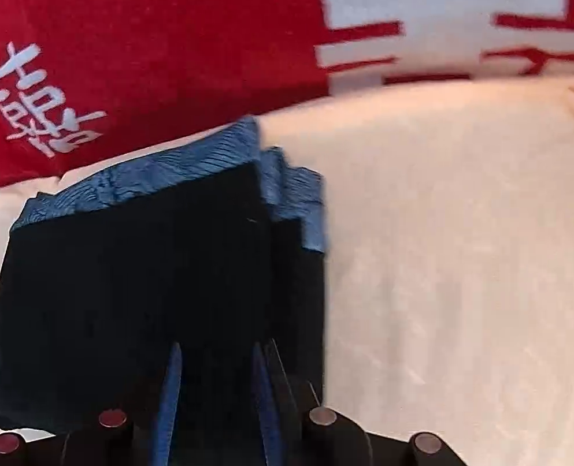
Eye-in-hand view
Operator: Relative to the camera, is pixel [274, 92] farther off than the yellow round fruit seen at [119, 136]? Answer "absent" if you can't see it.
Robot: absent
Operator: Say the depth of pixel [512, 186]. Give it in centimeters. A rough figure will do.
Robot: 20 cm
Operator: Where in the image do you see the cream towel, and how far from the camera (in centimeters)? Answer "absent" if you can't see it.
Robot: [484, 271], 19 cm
Operator: I'd like to know the distance between pixel [91, 355] and pixel [432, 108]. Give it in centimeters. A rough figure will do.
Robot: 28 cm
